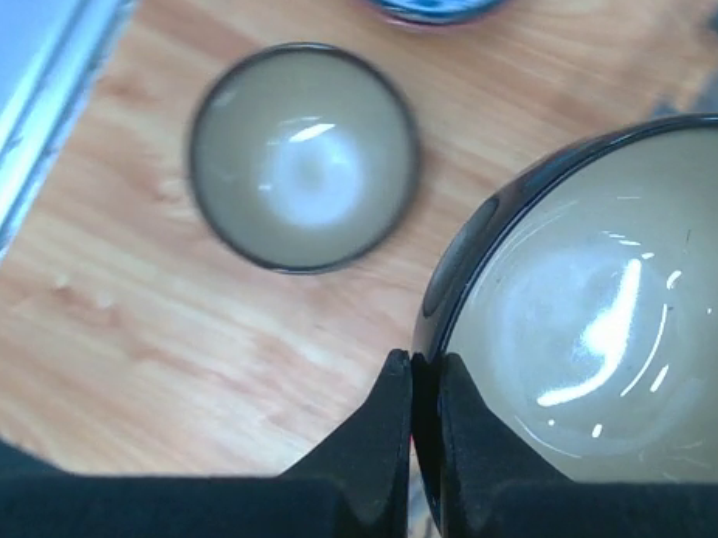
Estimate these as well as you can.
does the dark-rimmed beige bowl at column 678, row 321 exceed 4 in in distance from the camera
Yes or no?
yes
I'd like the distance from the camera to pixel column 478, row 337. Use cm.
~16.7 cm
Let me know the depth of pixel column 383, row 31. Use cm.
~38.8 cm
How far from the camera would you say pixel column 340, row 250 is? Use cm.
~35.1 cm
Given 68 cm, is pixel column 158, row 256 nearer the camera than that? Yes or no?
yes
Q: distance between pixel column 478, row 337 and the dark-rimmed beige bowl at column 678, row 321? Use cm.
~5.8 cm
